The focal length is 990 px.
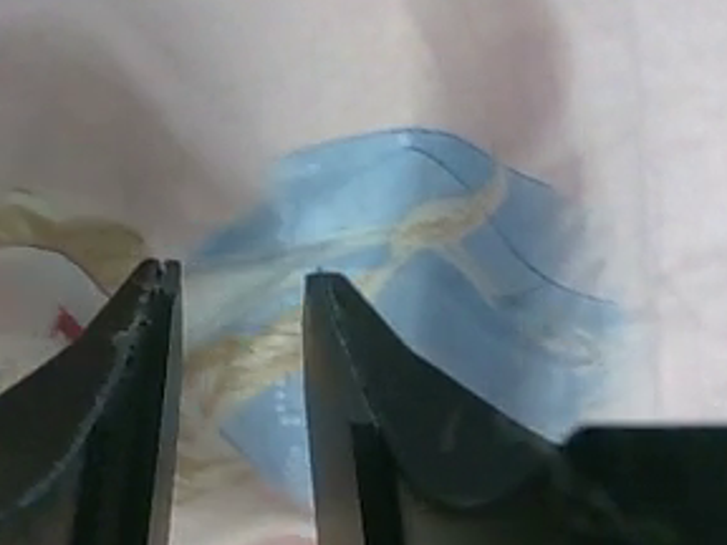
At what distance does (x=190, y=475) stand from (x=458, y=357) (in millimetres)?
47

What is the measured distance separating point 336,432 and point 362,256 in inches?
2.36

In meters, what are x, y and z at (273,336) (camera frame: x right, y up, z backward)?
(-0.014, -0.010, -0.156)

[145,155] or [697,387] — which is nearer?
[145,155]

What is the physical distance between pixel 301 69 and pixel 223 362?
0.047 m

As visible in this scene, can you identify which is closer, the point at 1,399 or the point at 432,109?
the point at 1,399

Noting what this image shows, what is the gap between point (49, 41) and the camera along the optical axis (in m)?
0.129

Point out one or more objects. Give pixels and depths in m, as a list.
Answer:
- pillowcase (463, 41): 0.156 m

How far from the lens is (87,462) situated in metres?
0.077

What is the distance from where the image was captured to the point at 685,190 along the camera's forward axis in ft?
0.584

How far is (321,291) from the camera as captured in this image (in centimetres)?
13.1

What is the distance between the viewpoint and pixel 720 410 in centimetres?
19.4

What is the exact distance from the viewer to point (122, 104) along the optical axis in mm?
136

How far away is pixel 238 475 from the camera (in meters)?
0.159

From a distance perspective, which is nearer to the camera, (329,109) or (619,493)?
(619,493)

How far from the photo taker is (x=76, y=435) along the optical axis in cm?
8.2

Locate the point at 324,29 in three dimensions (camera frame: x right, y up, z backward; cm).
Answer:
(-0.6, 3.7, -14.7)
